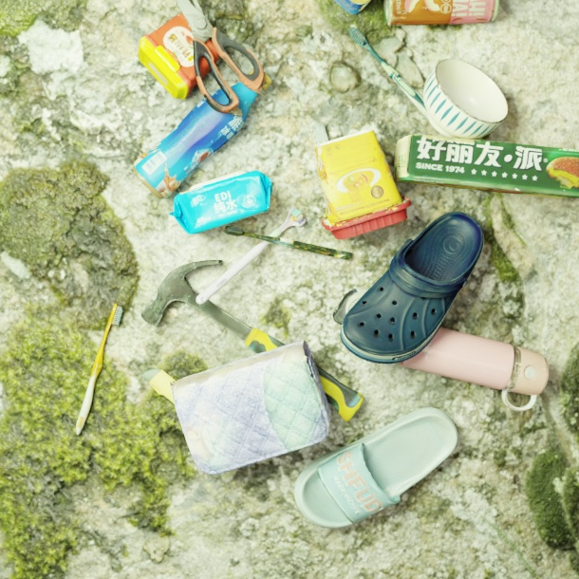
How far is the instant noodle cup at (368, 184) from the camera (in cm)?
114.9
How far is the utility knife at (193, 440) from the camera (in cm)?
121.3
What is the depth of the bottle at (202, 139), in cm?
117.0
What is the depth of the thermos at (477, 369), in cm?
119.5
